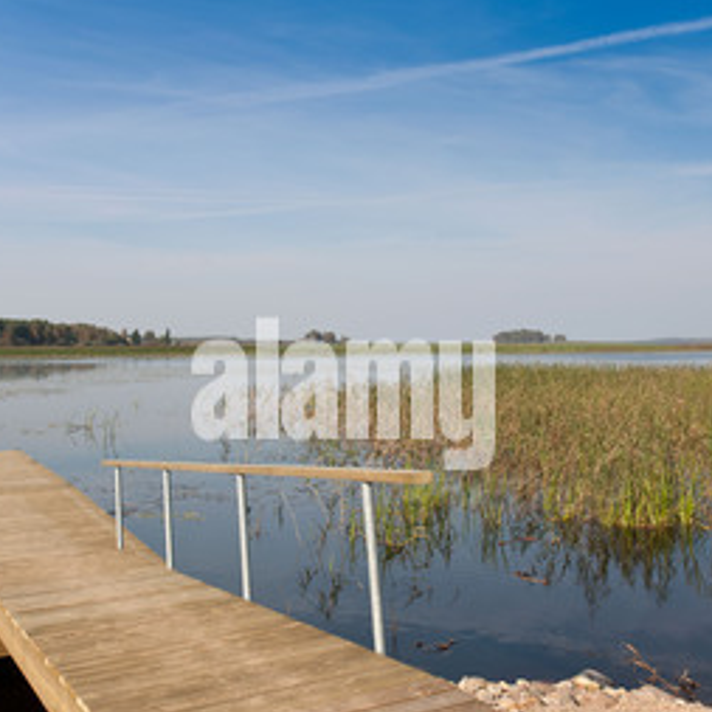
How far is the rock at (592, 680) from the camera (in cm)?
662.1
